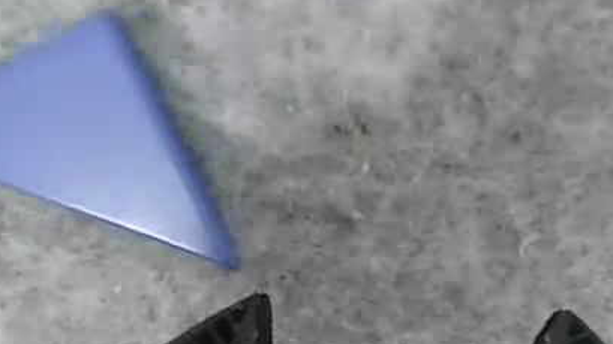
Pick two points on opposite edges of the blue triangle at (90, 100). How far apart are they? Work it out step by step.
True size ≈ 3.4 cm
Edges: (54, 202), (119, 22)
Size in pixels = √((119 - 54)² + (202 - 22)²) = 191 px
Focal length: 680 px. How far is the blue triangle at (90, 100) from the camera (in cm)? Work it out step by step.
Distance = focal length × true size / size in pixels = 680 × 3.4 / 191 = 12.1 cm
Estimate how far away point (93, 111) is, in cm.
11.8
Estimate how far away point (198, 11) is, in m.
0.123
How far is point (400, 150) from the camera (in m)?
0.128
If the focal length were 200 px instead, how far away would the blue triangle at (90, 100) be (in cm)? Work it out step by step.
Distance = focal length × true size / size in pixels = 200 × 3.4 / 191 = 3.6 cm
